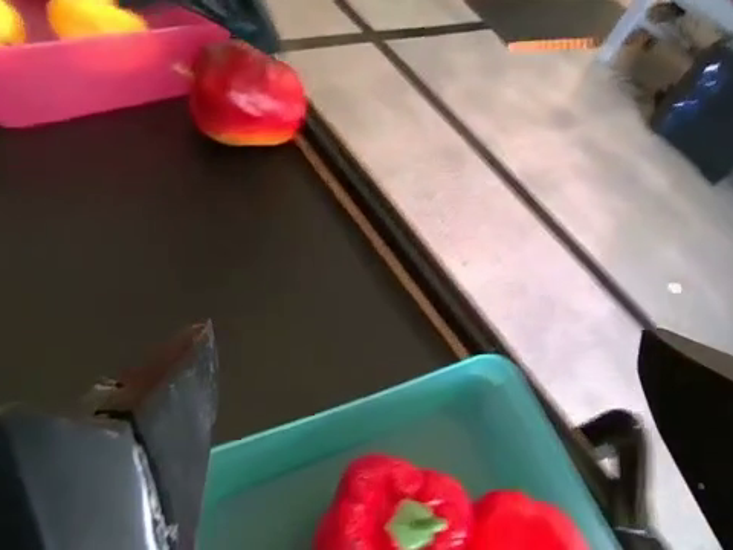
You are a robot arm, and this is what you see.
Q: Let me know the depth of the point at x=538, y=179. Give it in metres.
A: 1.97 metres.
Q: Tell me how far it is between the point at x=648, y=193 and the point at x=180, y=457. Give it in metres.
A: 2.45 metres.
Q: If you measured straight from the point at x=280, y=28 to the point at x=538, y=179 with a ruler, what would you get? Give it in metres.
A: 1.23 metres.
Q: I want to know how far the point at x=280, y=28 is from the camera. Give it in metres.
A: 2.09 metres.
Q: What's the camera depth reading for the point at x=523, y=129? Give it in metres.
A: 2.14 metres.
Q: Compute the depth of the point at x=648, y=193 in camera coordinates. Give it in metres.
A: 2.12 metres.
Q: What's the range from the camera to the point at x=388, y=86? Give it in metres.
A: 2.05 metres.
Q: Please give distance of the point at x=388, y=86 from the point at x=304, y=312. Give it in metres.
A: 1.88 metres.
